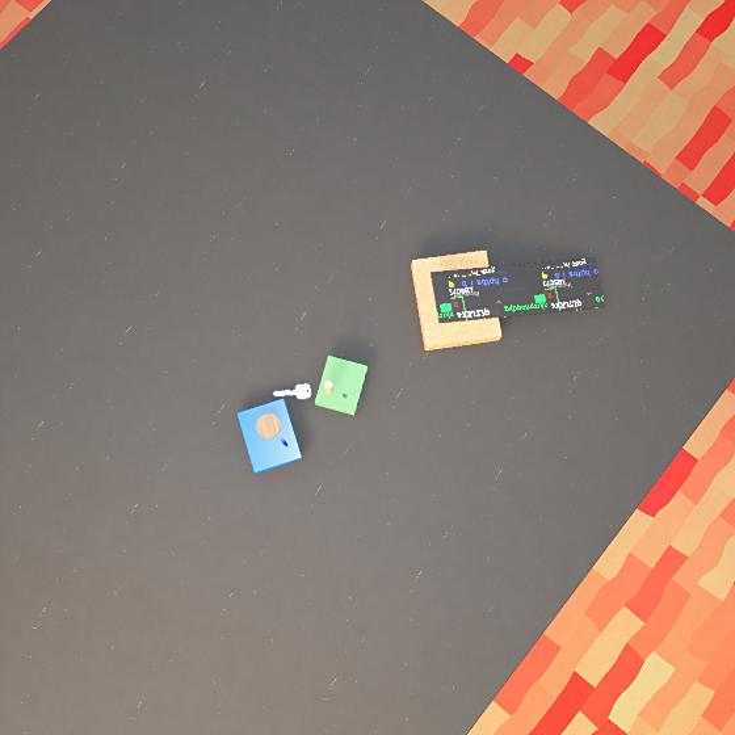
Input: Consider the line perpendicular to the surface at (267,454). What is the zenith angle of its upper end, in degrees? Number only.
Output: 0
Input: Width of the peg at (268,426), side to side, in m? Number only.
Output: 0.032
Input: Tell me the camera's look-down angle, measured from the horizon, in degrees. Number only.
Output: 78
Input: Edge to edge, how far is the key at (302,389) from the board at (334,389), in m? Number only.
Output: 0.010
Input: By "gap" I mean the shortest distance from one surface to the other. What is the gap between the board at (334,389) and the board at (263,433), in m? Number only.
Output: 0.037
